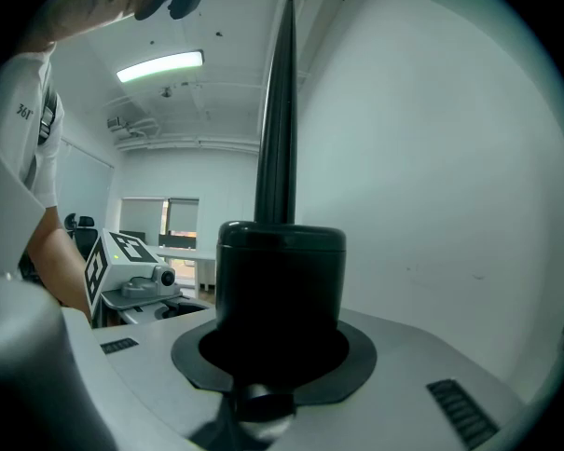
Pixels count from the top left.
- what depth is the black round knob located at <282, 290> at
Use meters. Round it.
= 0.06
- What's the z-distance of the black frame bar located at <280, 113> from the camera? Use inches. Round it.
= 3
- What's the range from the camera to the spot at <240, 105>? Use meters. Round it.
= 2.23
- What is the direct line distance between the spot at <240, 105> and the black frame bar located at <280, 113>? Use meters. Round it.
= 3.25
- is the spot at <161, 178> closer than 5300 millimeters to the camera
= yes
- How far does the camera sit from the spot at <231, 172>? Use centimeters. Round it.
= 258
